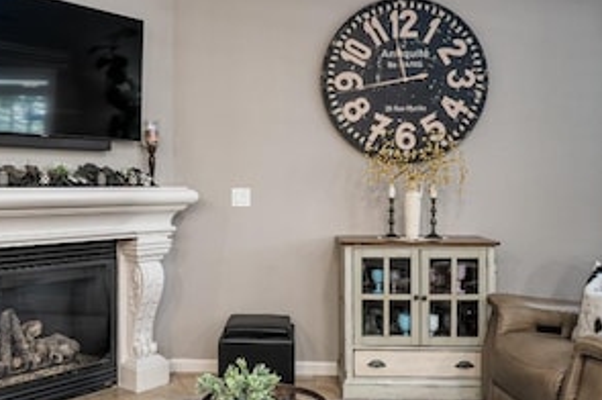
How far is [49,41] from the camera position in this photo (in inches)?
124

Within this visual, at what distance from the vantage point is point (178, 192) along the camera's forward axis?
11.9 ft

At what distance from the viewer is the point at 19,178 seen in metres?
2.95

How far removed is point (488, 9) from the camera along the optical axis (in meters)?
3.97

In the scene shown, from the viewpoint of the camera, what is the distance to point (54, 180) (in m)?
3.14

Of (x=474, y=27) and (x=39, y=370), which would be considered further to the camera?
(x=474, y=27)

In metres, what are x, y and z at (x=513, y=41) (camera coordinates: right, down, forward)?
(1.34, -1.02, 3.97)

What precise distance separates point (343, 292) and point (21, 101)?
2068mm

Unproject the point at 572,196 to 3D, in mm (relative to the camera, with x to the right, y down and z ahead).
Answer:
(1704, -26, 3981)

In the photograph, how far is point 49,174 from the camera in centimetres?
314

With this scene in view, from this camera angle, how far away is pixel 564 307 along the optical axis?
329 cm

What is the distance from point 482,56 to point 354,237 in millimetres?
1425

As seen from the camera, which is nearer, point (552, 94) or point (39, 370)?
point (39, 370)

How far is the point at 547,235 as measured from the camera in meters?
3.98

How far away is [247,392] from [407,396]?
177 cm

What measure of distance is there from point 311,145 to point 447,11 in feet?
4.02

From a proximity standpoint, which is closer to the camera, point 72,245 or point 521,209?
point 72,245

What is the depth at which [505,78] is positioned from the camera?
397 cm

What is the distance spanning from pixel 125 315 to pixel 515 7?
3.11 m

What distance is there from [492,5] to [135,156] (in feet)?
8.10

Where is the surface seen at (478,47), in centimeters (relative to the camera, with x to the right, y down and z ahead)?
(112, -97, 393)
